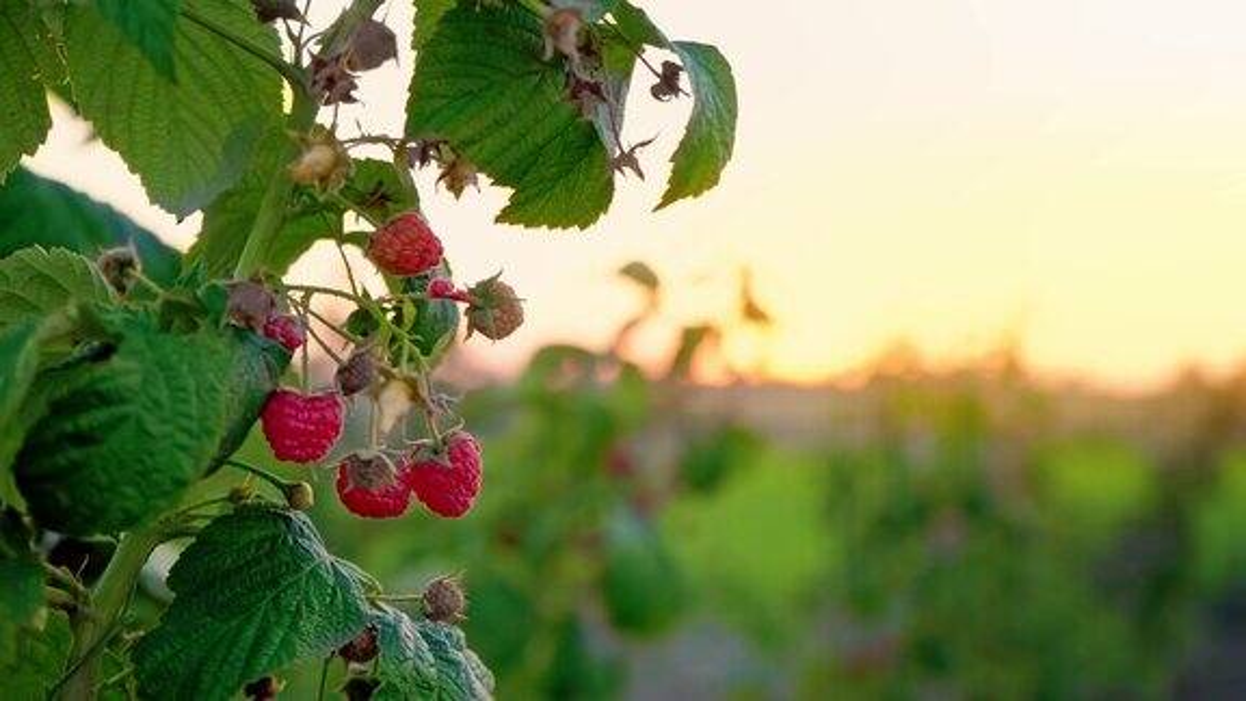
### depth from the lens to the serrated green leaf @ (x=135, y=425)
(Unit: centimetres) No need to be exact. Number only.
82

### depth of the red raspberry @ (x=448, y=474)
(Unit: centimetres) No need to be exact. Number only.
91

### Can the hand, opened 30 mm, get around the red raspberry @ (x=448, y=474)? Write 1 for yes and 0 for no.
1

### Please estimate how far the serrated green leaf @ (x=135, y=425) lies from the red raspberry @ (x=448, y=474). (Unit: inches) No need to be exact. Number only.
5

